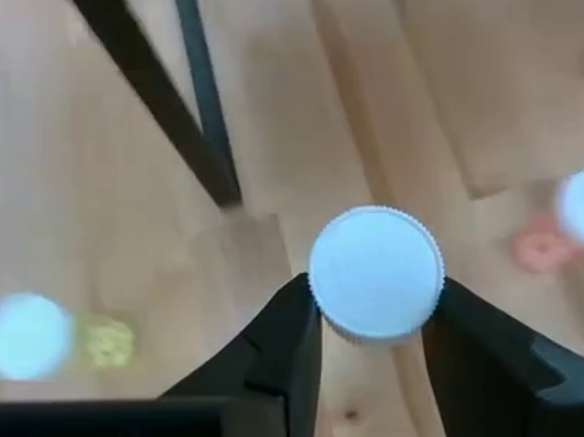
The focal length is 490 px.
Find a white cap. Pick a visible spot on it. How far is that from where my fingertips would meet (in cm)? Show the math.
Where the fingertips would meet: at (383, 298), depth ≈ 10.9 cm
White cap: at (375, 270), depth ≈ 9.8 cm
Ahead = object depth - fingertip depth = 9.8 - 10.9 = -1.1 cm
Right of the fingertips ≈ -0.3 cm
Down from the fingertips ≈ -0.7 cm
Total distance = sqrt(ahead^2 + right^2 + down^2) = sqrt((-1.1)^2 + (-0.3)^2 + (-0.7)^2) = 1.3 cm
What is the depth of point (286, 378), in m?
0.061
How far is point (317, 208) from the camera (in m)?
0.222
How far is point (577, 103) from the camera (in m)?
0.231
